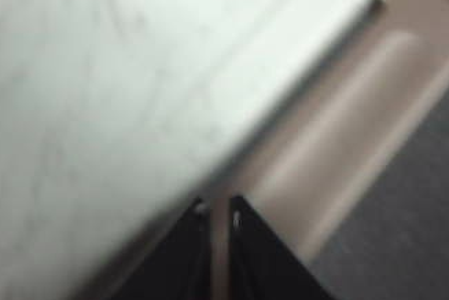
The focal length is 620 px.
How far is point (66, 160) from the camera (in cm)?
12.3
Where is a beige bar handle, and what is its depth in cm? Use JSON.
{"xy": [327, 147], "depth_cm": 14.0}
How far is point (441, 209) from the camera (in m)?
0.33
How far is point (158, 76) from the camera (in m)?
0.13
